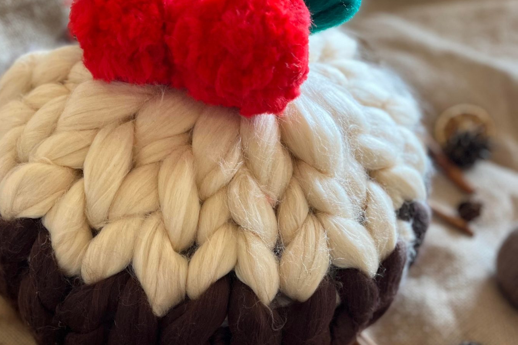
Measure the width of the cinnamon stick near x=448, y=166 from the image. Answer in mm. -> 11 mm
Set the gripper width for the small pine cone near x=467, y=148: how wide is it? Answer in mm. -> 39 mm
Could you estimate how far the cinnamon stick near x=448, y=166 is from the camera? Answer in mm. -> 587 mm
